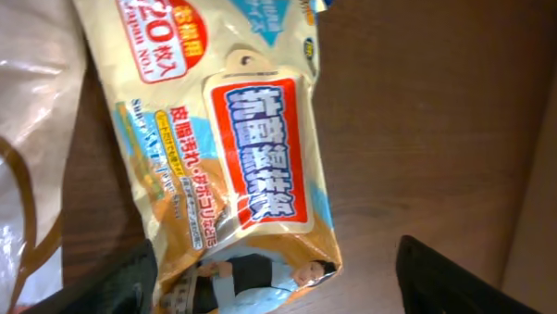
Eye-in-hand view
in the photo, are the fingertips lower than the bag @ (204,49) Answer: Yes.
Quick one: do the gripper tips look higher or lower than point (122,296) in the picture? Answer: The gripper tips are higher in the picture.
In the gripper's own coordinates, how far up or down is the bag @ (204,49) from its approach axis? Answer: Move the gripper 52 millimetres up.
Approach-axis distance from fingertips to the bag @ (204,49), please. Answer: About 77 millimetres, forward only.
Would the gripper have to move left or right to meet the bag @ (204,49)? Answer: Left, judging by the image.
